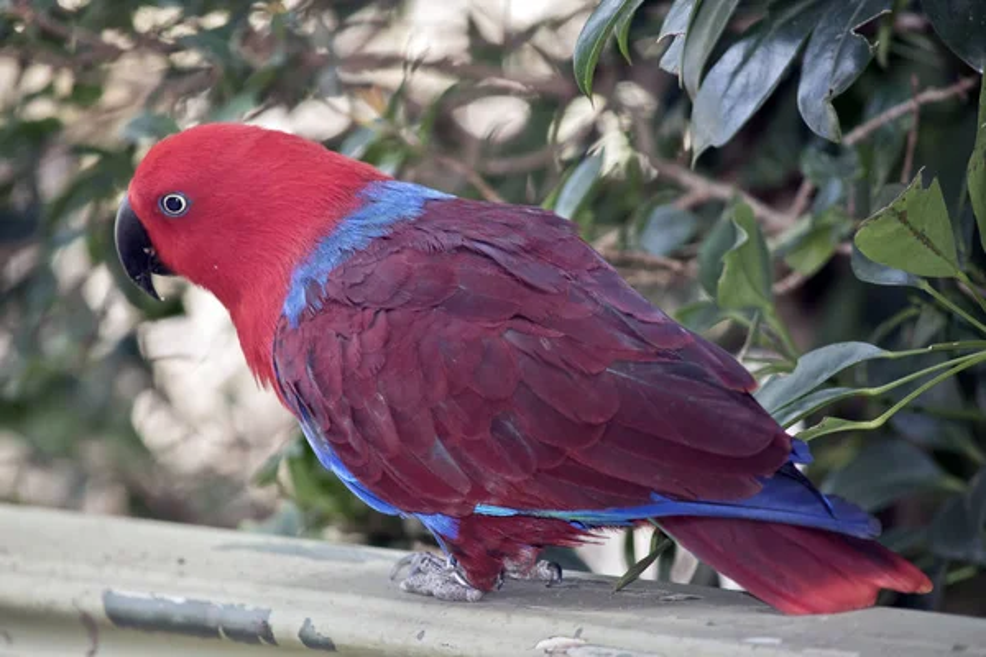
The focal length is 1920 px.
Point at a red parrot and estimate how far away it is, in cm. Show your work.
Pixel: (485, 373)
Endpoints: (137, 176), (926, 590)
Span in the image = √((926 - 137)² + (590 - 176)²) = 891 px
Physical span ≈ 32.0 cm
Distance = focal length × physical span / span in the image = 1920 × 32.0 / 891 = 69.0 cm
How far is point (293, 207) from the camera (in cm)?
78.4
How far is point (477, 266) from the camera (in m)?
0.71
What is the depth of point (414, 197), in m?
0.78
